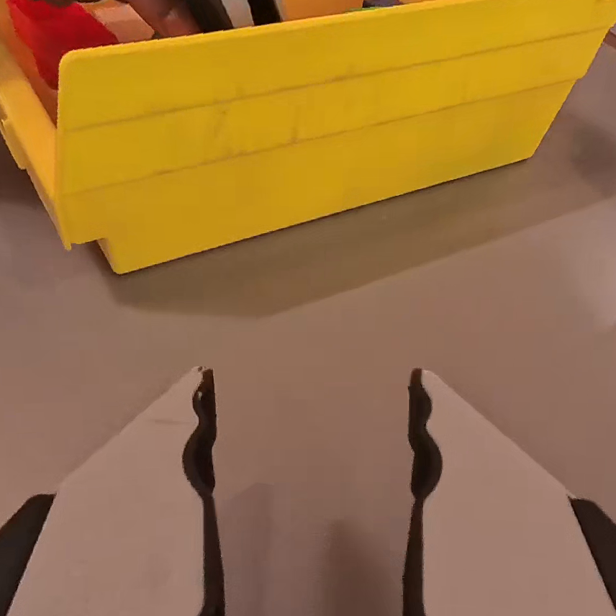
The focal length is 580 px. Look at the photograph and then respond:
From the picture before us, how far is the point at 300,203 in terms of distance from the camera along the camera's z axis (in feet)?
1.00

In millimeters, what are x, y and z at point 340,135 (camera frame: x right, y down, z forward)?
(16, -72, 284)

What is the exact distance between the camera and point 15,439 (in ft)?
0.70

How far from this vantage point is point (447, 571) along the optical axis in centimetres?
7.3

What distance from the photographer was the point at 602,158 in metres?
0.40

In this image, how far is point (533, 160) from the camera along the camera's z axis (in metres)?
0.39

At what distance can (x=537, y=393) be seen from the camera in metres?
0.26

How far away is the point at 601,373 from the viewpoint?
0.27 m

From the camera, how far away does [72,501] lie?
0.285ft

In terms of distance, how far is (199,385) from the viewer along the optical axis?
12.2 cm
